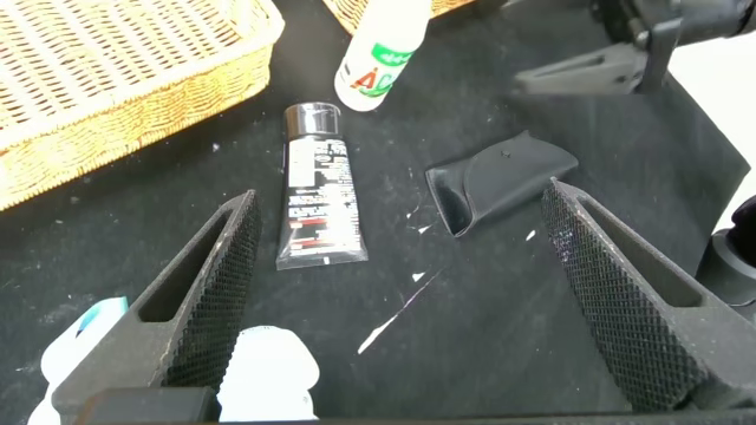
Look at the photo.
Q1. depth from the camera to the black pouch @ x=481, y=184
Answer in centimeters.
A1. approx. 36.9 centimetres

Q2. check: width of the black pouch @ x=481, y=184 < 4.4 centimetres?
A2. no

